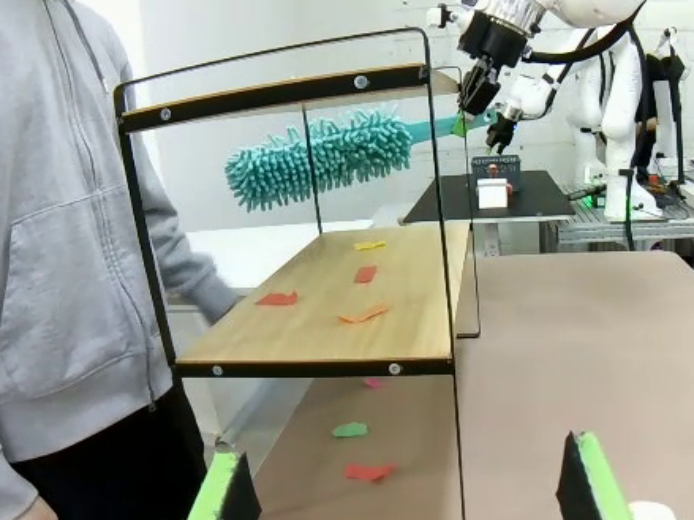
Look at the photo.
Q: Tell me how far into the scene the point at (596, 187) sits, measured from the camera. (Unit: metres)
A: About 2.220 metres from the camera.
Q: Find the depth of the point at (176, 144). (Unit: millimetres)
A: The point at (176, 144) sits about 2070 millimetres away.
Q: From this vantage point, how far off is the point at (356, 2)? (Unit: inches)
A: Its depth is about 123.6 inches.
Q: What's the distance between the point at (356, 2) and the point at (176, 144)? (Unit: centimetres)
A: ~166.7 centimetres
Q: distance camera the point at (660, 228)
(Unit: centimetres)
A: Maybe 179.3 centimetres.
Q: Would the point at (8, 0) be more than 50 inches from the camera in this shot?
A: no
